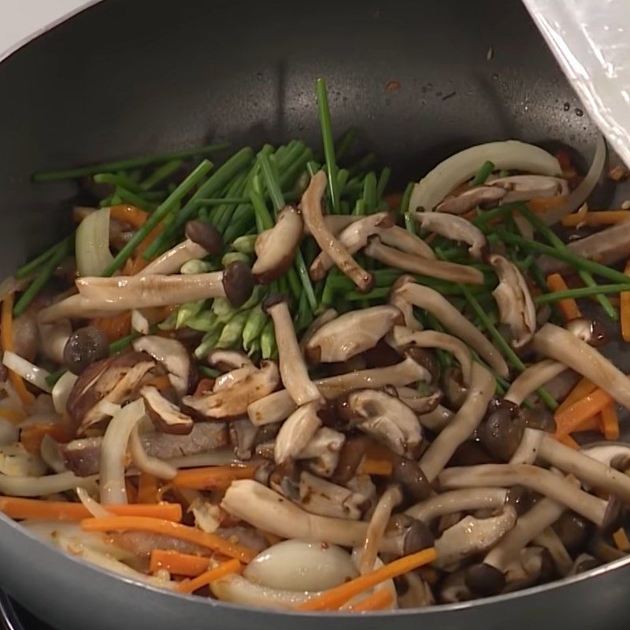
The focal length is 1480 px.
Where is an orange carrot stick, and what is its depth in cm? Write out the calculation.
Location: (169, 531)
Endpoints: (81, 521), (254, 551)
Size in the image = √((254 − 81)² + (551 − 521)²) = 176 px
True size ≈ 5.6 cm
Depth = focal length × true size ÷ size in the image = 1480 × 5.6 ÷ 176 = 47.1 cm
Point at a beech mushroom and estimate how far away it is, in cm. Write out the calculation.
Location: (337, 388)
Endpoints: (247, 413), (424, 368)
Size in the image = √((424 − 247)² + (413 − 368)²) = 183 px
True size ≈ 6.2 cm
Depth = focal length × true size ÷ size in the image = 1480 × 6.2 ÷ 183 = 50.1 cm
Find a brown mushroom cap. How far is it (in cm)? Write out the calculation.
Location: (238, 283)
Endpoints: (237, 261), (238, 306)
Size in the image = √((238 − 237)² + (306 − 261)²) = 45 px
True size ≈ 1.6 cm
Depth = focal length × true size ÷ size in the image = 1480 × 1.6 ÷ 45 = 52.6 cm
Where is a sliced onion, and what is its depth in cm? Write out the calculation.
Location: (473, 164)
Endpoints: (413, 189), (549, 153)
Size in the image = √((549 − 413)² + (189 − 153)²) = 141 px
True size ≈ 5.4 cm
Depth = focal length × true size ÷ size in the image = 1480 × 5.4 ÷ 141 = 56.7 cm
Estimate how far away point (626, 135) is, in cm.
36.7
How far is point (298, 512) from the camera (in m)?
0.470
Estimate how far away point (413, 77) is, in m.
0.592
